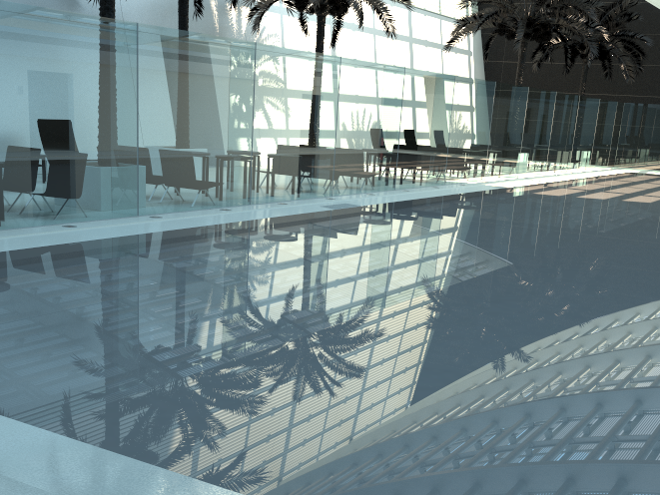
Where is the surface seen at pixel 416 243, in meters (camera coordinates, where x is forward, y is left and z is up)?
(12.33, -1.21, 0.05)

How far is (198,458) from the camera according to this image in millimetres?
4218

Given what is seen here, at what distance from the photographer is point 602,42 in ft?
115

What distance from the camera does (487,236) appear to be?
534 inches

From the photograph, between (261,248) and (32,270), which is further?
(261,248)

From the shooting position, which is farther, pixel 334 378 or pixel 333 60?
pixel 333 60

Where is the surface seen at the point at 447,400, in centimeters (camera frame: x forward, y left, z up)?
(539, -74, -96)

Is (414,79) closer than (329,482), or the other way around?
(329,482)

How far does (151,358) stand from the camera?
19.3ft

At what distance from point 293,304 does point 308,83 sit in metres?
9.33

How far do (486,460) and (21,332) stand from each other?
3666 millimetres

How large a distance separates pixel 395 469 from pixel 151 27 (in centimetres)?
994

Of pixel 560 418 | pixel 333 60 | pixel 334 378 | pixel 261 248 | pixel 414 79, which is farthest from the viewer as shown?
pixel 414 79

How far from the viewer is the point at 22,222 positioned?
11.1 meters

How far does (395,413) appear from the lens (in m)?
5.09

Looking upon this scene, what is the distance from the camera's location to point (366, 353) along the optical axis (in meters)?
6.38

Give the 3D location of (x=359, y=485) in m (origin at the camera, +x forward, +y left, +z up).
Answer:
(4.02, -0.14, -1.12)

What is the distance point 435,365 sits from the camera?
617cm

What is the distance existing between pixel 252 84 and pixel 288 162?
5.78ft

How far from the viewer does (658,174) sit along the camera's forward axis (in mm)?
36280

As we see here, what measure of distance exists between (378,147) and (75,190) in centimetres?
879

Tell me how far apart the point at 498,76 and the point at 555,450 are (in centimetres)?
3887

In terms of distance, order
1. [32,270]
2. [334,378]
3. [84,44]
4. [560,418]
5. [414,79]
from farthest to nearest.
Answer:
[414,79], [84,44], [32,270], [334,378], [560,418]
